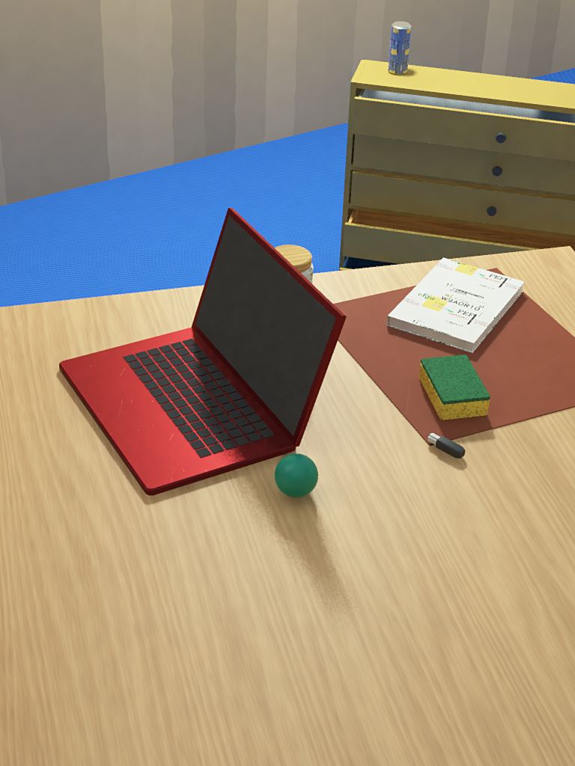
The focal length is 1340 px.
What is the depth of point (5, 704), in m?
1.440
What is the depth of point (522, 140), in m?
3.492
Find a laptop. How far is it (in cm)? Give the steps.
Pixel: (216, 371)
Opposite edges: (120, 458), (311, 283)
Apparent span = sqrt((311 - 120)**2 + (458 - 283)**2) = 259 px
Physical span ~ 34.4 cm
Distance from the camera = focal length * physical span / apparent span = 1340 * 34.4 / 259 = 178.0 cm
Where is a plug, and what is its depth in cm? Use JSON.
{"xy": [447, 446], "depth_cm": 180.9}
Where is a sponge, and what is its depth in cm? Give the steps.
Pixel: (454, 387)
Opposite edges: (425, 390), (483, 384)
Apparent span = sqrt((483 - 425)**2 + (390 - 384)**2) = 58 px
Physical span ~ 8.4 cm
Distance from the camera = focal length * physical span / apparent span = 1340 * 8.4 / 58 = 194.1 cm
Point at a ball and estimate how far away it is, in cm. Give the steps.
Pixel: (296, 475)
Opposite edges: (296, 453), (296, 497)
Apparent span = 497 - 453 = 44 px
Physical span ~ 5.5 cm
Distance from the camera = focal length * physical span / apparent span = 1340 * 5.5 / 44 = 167.5 cm
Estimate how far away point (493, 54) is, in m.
5.053
